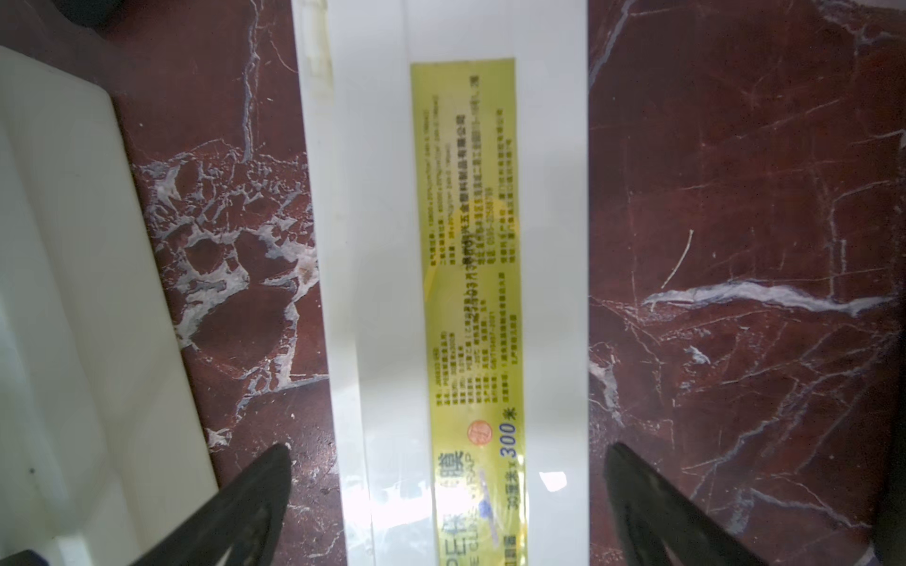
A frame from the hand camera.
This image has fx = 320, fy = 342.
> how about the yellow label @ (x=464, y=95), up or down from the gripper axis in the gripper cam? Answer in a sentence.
For the fingers to point right at the yellow label, the wrist-cam view says move up.
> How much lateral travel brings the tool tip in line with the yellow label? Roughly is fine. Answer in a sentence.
In the left-right direction, the yellow label is displaced from the claw by 4 mm right.
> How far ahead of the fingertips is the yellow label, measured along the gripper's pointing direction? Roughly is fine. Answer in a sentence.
The forward distance from the fingertips along the gripper's pointing direction to the yellow label is 43 mm.
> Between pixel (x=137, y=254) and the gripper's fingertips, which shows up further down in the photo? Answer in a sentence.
The gripper's fingertips are further down in the photo.
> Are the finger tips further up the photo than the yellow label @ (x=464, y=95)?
No.
